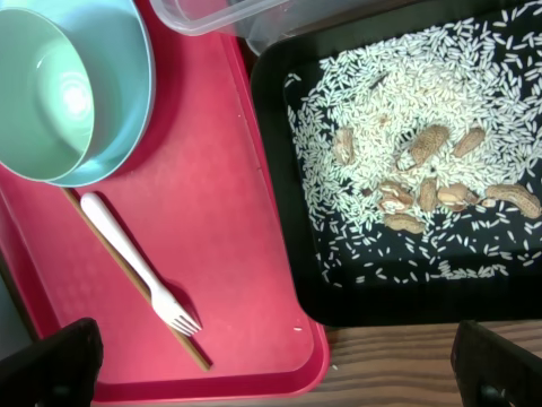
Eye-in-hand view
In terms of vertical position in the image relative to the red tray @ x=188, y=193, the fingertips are further down.
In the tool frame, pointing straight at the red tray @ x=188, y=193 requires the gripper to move down.
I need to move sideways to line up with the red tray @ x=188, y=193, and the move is 0.073 m left.
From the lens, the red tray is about 0.298 m away.
